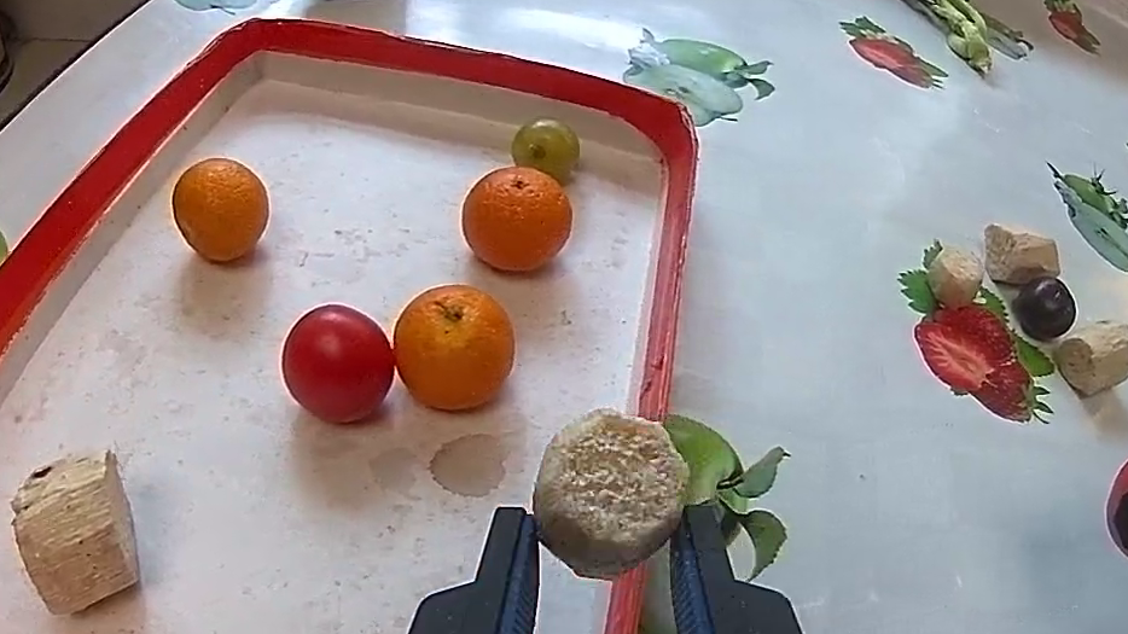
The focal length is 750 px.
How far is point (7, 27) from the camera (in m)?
1.498
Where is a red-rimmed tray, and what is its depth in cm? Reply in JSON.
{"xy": [674, 221], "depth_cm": 26.1}
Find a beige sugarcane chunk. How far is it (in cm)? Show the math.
Position in the image: (612, 505)
Opposite edges: (586, 578), (632, 414)
Apparent size = sqrt((632 - 586)^2 + (578 - 414)^2) = 170 px
Physical size: about 2.7 cm
Distance = focal length * physical size / apparent size = 750 * 2.7 / 170 = 11.9 cm
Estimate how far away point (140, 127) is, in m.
0.234
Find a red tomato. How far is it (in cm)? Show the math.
Position in the image: (336, 362)
Opposite edges: (312, 415), (363, 314)
Apparent size = sqrt((363 - 312)^2 + (415 - 314)^2) = 113 px
Physical size: about 3.0 cm
Distance = focal length * physical size / apparent size = 750 * 3.0 / 113 = 19.9 cm
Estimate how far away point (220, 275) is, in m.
0.228
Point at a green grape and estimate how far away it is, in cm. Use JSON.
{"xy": [546, 147], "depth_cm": 27.1}
